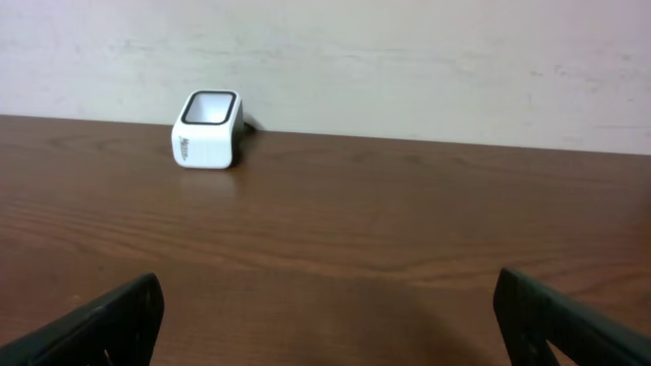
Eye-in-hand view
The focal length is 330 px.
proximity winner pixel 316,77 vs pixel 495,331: Pixel 495,331
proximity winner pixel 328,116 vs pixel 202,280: Pixel 202,280
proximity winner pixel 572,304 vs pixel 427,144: Pixel 572,304
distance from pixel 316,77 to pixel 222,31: 169 millimeters
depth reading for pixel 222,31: 529 millimeters
